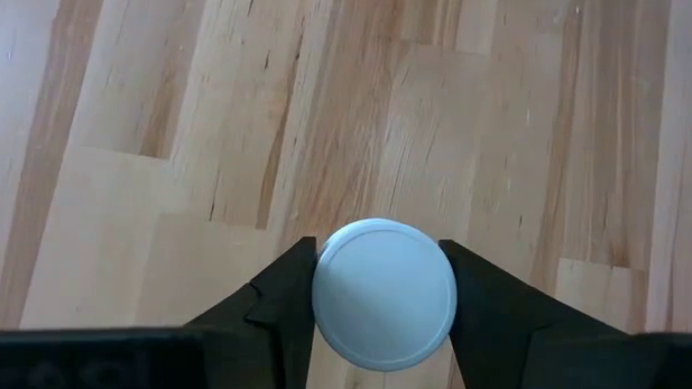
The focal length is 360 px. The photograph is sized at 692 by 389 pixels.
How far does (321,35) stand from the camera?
0.547 feet

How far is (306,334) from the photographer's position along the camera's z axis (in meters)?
0.087

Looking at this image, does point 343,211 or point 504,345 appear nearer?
point 504,345

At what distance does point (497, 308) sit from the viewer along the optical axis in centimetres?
7.1

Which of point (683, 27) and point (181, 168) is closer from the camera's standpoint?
point (181, 168)

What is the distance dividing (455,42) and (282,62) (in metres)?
0.082

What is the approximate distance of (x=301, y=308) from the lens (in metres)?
0.080

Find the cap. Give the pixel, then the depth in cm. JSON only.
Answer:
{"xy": [384, 294], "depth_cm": 8.7}

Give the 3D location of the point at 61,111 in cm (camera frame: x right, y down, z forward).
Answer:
(-12.3, -3.6, 15.7)

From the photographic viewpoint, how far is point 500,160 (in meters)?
0.166

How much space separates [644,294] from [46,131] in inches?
10.84

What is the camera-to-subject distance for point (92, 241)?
152 millimetres

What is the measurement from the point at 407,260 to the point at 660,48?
18.7 centimetres

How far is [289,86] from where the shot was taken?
0.163 metres

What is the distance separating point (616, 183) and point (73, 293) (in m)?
0.245

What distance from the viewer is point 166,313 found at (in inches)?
5.96

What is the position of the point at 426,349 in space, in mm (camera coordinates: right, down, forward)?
(19, 37, 86)

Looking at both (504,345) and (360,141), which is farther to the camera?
(360,141)
